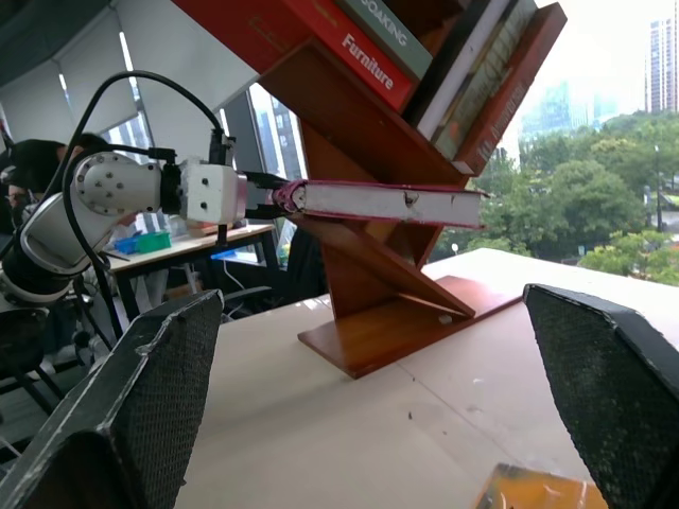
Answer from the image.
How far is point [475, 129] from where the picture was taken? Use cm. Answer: 50.4 centimetres
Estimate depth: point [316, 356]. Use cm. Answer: 54.4 centimetres
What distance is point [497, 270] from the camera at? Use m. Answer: 0.753 metres
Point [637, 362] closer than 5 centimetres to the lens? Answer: no
